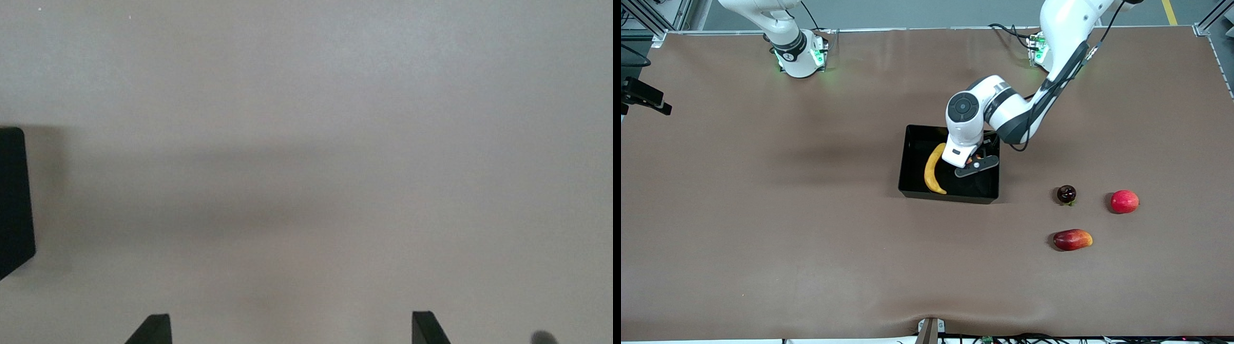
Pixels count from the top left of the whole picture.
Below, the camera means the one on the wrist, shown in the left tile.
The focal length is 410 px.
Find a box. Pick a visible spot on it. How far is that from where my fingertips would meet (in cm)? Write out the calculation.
Where the fingertips would meet: pixel (292, 319), depth: about 16.4 cm
Box: pixel (2, 201), depth: about 60.2 cm
Ahead = object depth - fingertip depth = 60.2 - 16.4 = 43.8 cm
Right of the fingertips: about -46.1 cm
Down from the fingertips: about -1.3 cm
Distance = sqrt(ahead^2 + right^2 + down^2) = sqrt(43.8^2 + (-46.1)^2 + (-1.3)^2) = 63.6 cm
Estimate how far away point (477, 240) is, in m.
0.665
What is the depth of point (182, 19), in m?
0.617
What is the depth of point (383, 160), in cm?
64.6
